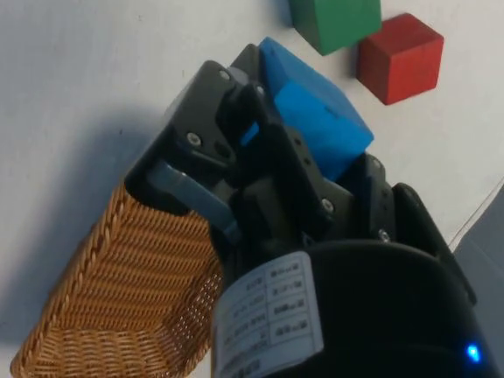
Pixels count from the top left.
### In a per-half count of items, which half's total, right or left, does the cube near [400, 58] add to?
right

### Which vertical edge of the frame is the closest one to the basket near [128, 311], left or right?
left

